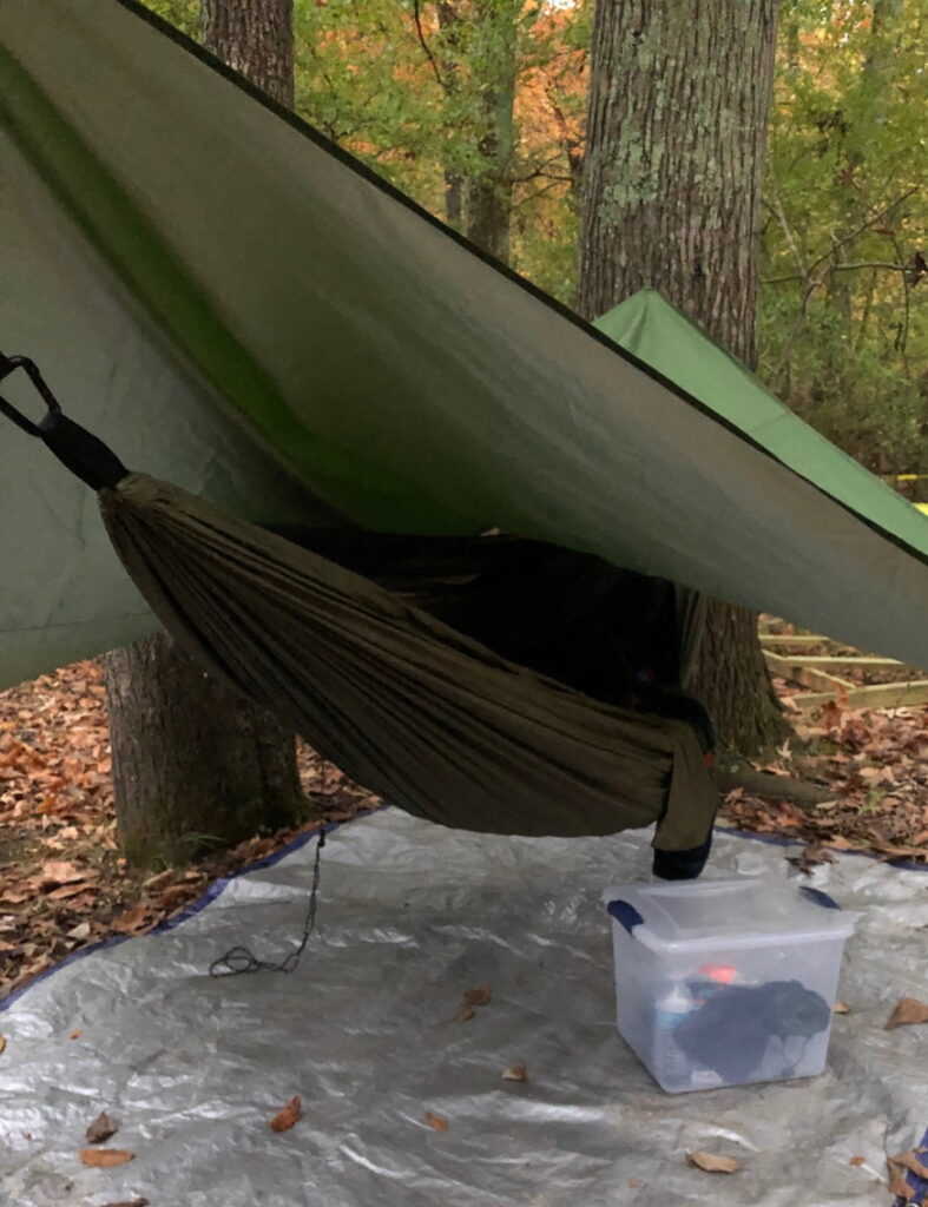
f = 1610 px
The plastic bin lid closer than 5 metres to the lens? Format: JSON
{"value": true}
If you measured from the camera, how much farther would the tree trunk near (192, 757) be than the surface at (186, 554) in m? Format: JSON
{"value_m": 1.4}
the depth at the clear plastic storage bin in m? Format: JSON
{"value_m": 3.0}
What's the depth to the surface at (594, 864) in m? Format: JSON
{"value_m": 3.9}
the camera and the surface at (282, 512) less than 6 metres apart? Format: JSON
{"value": true}
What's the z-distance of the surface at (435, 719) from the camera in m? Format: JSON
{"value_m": 2.9}
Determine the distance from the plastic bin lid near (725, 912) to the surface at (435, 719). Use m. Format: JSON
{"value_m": 0.7}
